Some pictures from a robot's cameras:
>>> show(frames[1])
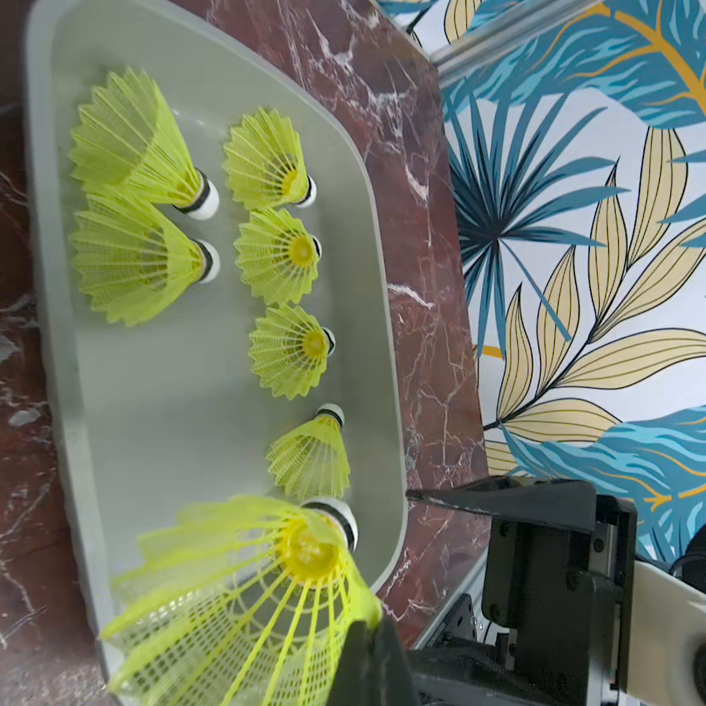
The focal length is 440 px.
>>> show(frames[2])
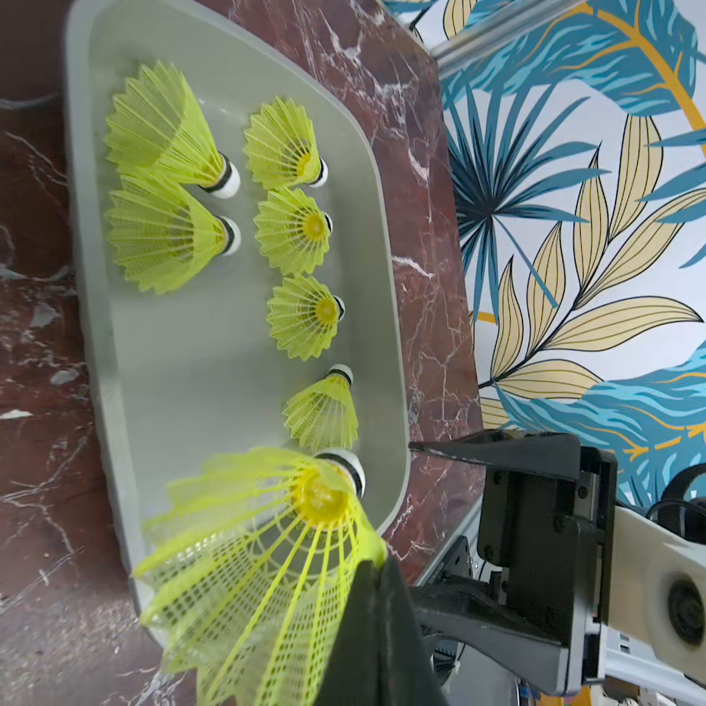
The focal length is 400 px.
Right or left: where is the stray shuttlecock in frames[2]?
left
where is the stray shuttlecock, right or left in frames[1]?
left
